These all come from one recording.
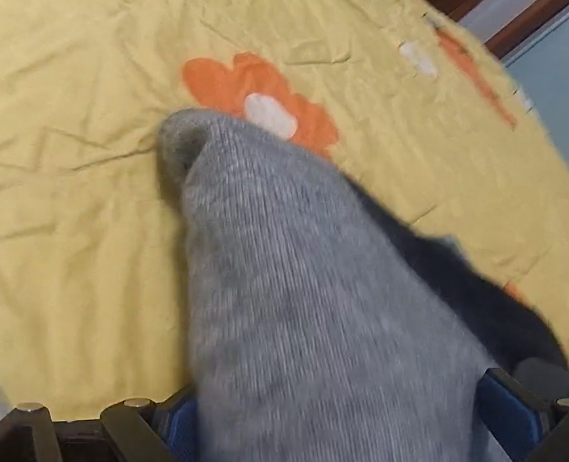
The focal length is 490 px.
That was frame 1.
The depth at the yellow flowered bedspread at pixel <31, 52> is 7.0 inches.
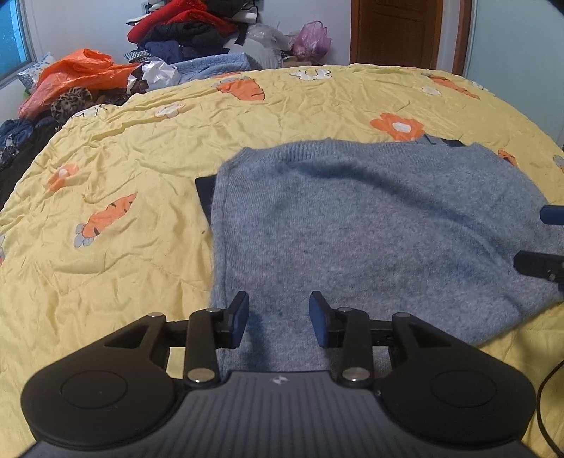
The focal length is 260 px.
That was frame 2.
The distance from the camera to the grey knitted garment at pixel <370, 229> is 8.1 inches.
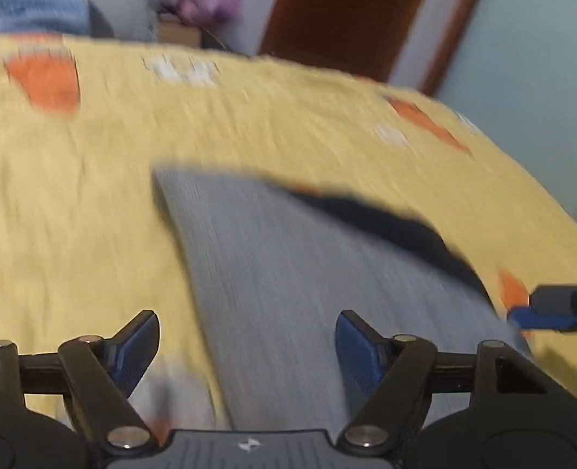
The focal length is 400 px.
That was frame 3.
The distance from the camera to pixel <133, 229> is 9.9 inches.
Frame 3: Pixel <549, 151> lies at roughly 37.8 inches from the camera.
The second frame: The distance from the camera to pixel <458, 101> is 18.2 inches.
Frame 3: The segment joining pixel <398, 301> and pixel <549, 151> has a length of 41.1 inches.
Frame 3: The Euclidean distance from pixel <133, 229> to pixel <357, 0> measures 94.5 inches.
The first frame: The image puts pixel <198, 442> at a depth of 4.2 inches.
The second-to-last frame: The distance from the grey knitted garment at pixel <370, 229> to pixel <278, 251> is 3.0 inches.
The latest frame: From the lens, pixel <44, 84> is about 13.7 inches away.
